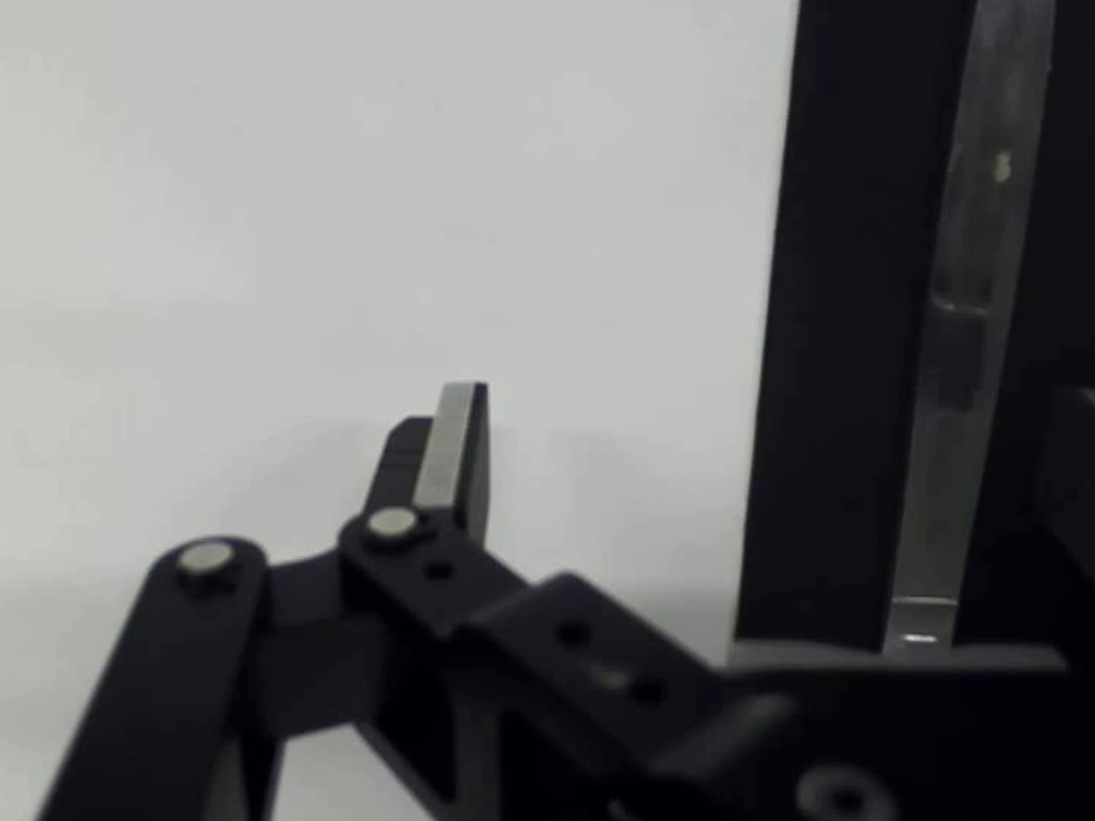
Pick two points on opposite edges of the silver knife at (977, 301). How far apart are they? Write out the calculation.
Real size ≈ 1.5 cm
Endpoints: (927, 293), (1014, 307)
Size in pixels = sqrt((1014 - 927)^2 + (307 - 293)^2) = 88 px
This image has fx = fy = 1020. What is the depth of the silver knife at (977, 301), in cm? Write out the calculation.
Distance from the camera = focal length * real size / size in pixels = 1020 * 1.5 / 88 = 17.4 cm
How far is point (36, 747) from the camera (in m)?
0.19
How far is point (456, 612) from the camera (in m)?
0.10
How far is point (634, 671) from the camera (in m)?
0.09
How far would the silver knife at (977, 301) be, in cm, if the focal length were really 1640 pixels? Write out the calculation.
Distance from the camera = focal length * real size / size in pixels = 1640 * 1.5 / 88 = 28.0 cm
